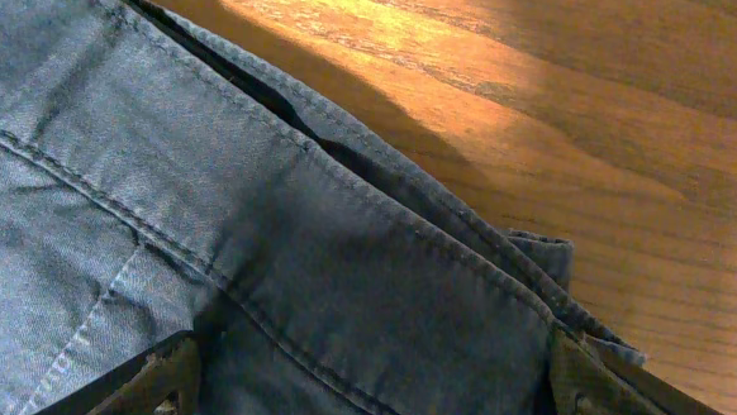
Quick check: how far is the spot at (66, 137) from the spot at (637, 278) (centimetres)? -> 15 cm or so.
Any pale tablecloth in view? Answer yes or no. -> No
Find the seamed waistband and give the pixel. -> (348, 215)
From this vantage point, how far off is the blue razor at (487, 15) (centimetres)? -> No blue razor in view, so I can't say.
